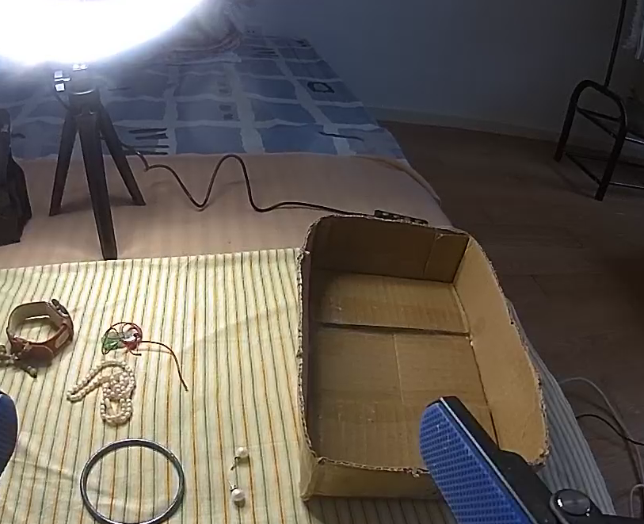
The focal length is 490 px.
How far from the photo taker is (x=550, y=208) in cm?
149.9

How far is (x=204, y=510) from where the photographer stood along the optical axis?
0.935 feet

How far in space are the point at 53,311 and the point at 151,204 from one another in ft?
0.75

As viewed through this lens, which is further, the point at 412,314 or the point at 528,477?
the point at 412,314

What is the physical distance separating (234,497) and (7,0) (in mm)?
456

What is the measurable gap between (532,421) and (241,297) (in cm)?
28.2

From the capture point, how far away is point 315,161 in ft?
2.39

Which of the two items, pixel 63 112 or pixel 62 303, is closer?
pixel 62 303

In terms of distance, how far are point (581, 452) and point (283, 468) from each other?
26.8 cm

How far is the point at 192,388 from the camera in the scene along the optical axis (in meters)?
0.36

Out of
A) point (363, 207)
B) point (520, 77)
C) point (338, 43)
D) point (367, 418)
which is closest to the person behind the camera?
point (367, 418)

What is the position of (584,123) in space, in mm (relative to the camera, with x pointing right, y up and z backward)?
(1268, 617, -1991)

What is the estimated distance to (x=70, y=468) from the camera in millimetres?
282

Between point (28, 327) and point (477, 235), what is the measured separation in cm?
114.4

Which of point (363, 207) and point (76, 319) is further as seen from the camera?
point (363, 207)

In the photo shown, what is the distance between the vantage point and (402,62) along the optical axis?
1791mm

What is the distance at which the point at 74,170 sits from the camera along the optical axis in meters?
0.62

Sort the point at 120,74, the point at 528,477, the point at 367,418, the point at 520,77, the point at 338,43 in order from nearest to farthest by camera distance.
the point at 528,477, the point at 367,418, the point at 120,74, the point at 338,43, the point at 520,77

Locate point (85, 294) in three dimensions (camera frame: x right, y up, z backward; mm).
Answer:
(-222, -32, -423)

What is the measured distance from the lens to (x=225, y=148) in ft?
2.46

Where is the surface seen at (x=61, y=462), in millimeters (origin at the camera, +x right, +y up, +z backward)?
(-174, -143, -283)

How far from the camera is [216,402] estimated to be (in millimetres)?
355

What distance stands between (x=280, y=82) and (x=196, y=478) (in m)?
0.99
